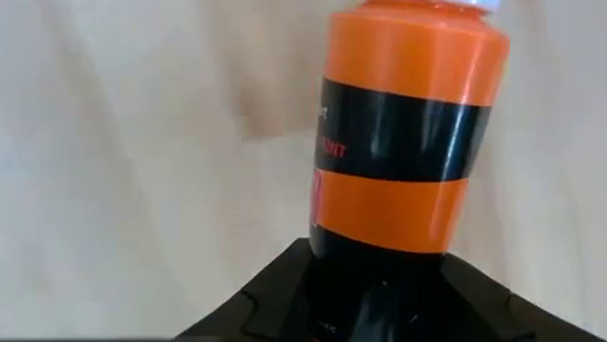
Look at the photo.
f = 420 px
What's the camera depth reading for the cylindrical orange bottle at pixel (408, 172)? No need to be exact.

Around 72 mm.

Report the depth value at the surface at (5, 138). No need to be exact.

That's 150 mm.

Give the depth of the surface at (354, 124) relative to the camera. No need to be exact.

Roughly 74 mm.

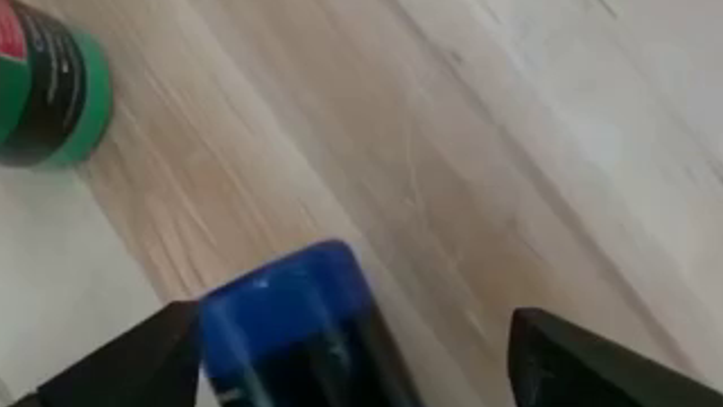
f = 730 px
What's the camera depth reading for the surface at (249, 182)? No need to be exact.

Around 154 mm.

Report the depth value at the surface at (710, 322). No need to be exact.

That's 140 mm.

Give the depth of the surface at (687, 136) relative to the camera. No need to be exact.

Roughly 142 mm.

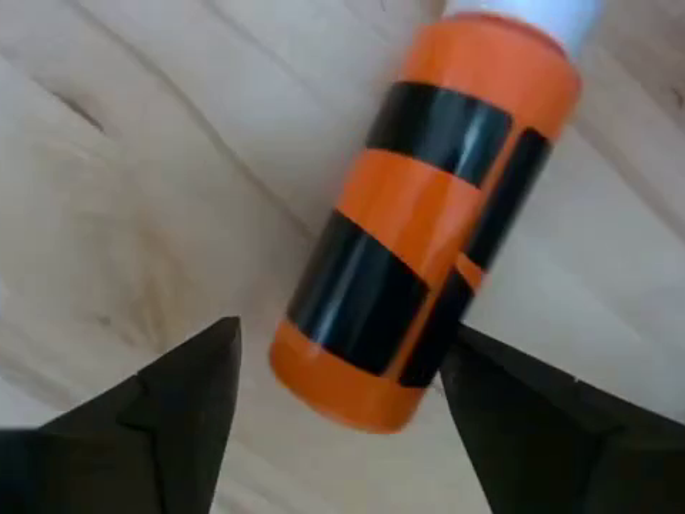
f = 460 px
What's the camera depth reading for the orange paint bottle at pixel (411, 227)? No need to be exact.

Around 80 mm.

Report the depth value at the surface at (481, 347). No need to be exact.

That's 89 mm.

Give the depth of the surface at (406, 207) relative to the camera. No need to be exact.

Roughly 80 mm.

